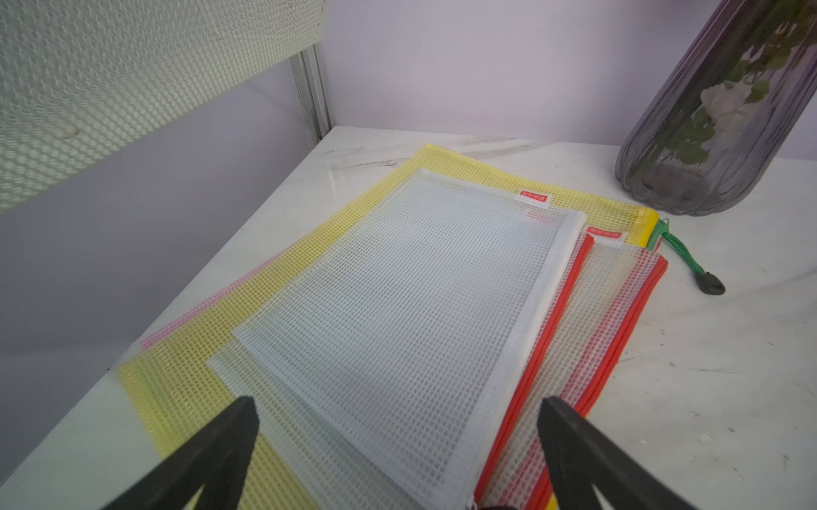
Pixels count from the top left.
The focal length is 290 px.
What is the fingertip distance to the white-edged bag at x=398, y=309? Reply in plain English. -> Estimated at 4.6 inches.
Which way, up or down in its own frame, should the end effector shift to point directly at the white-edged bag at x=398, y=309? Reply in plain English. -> Shift down.
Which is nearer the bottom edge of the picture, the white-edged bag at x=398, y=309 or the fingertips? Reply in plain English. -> The fingertips are nearer the bottom of the picture than the white-edged bag at x=398, y=309.
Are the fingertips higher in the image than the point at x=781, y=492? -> Yes.
